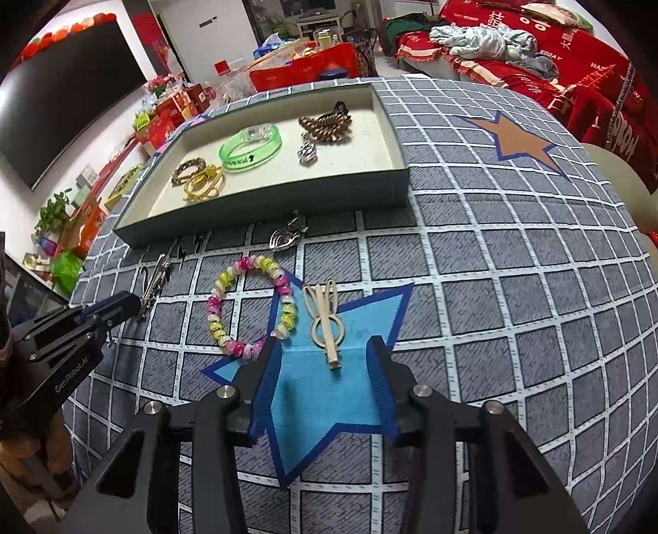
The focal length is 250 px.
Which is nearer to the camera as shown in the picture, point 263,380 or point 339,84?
point 263,380

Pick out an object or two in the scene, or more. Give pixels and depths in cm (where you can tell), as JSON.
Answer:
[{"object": "tablecloth", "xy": [514, 267], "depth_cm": 13.7}, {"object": "silver heart pendant", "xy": [284, 238], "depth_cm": 18.0}, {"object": "gold hair clip", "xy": [326, 318], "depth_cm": 14.6}, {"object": "pink-and-yellow beaded bracelet", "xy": [251, 306]}]

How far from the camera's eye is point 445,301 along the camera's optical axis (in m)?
0.14

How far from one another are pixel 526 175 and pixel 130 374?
0.40 meters

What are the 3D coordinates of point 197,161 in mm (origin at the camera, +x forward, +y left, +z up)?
(274, 162, 155)

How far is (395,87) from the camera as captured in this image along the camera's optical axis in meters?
0.32

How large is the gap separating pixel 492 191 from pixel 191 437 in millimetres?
253

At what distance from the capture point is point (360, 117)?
260 millimetres

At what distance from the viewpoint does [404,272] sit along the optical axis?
0.15 meters

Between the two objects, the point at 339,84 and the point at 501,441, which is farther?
the point at 339,84

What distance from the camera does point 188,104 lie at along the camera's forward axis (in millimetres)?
1891

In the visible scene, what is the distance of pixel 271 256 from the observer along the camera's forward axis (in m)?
0.18

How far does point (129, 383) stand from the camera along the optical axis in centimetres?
14.9

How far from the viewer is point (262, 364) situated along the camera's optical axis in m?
0.10

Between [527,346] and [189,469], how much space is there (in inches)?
8.81

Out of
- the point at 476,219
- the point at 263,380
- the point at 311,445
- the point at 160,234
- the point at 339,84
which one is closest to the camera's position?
the point at 263,380

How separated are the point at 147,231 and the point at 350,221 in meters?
0.19

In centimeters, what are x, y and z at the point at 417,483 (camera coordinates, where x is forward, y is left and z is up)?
(4.4, -2.3, -5.0)
